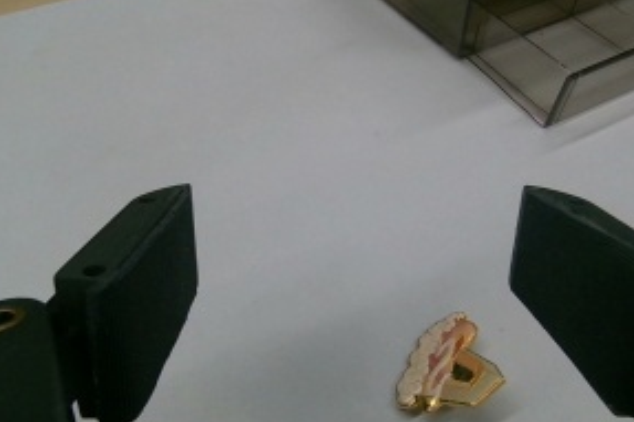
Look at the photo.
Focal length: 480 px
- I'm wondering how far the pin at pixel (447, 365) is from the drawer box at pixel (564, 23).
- Roughly 8.9 in.
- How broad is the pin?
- Roughly 1.1 in.
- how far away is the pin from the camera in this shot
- Roughly 6.1 in.
